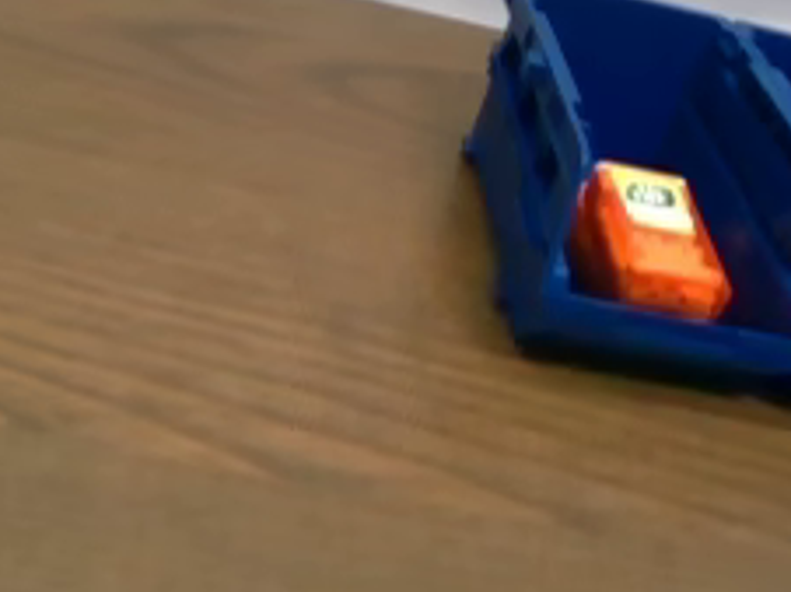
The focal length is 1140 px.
How much jaw opening does the orange pack require (cm)? Round it. Don't use digits.
Five centimetres.
